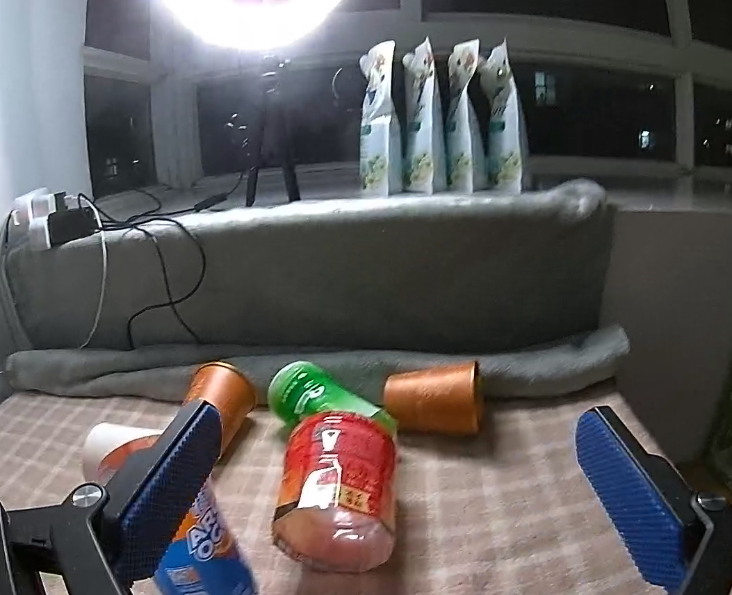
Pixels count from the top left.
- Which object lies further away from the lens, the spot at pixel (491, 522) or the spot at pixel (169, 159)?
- the spot at pixel (169, 159)
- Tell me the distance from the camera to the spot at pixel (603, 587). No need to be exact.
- 199 mm
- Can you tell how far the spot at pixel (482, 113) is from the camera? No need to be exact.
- 576 mm
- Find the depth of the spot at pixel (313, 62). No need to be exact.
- 1058 mm
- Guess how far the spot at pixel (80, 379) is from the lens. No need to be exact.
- 473 mm
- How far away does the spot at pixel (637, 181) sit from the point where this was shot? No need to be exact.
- 1087 mm
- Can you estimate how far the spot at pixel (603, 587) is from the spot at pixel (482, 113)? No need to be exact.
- 598 mm
